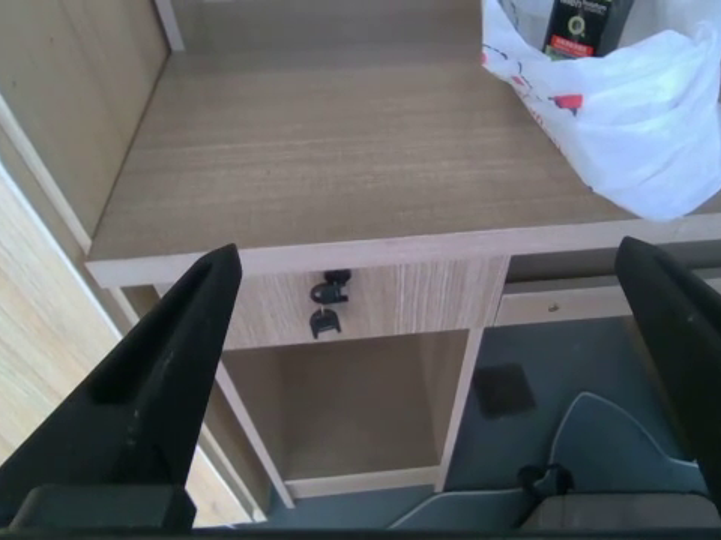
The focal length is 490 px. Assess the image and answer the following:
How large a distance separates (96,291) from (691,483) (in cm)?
103.7

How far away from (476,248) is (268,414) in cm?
46.6

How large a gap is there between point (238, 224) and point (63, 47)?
0.168 meters

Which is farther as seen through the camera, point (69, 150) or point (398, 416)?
point (398, 416)

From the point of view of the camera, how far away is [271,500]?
87.3 centimetres

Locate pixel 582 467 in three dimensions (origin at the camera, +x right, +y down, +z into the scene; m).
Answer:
(0.422, 0.376, 0.899)

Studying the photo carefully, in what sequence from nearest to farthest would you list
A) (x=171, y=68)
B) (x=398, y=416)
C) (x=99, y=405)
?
(x=99, y=405) → (x=171, y=68) → (x=398, y=416)

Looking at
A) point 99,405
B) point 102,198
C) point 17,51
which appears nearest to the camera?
point 99,405

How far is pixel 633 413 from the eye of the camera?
0.962 metres

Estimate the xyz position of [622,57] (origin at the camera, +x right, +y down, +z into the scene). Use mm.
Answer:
(164, -133, 299)

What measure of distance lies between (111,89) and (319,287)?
9.46 inches

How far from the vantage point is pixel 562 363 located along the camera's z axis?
3.389ft

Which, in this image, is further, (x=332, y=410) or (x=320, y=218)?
(x=332, y=410)

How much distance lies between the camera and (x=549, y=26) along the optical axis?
455 mm

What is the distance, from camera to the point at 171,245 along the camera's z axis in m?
0.357

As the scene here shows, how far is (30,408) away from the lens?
0.478 m

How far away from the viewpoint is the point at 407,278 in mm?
406

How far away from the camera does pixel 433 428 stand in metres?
0.834

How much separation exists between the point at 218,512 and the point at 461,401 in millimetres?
419

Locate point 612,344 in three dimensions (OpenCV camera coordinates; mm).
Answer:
(563, 167, 1061)

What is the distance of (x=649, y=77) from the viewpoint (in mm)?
300

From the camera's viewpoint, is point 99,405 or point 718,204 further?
point 718,204
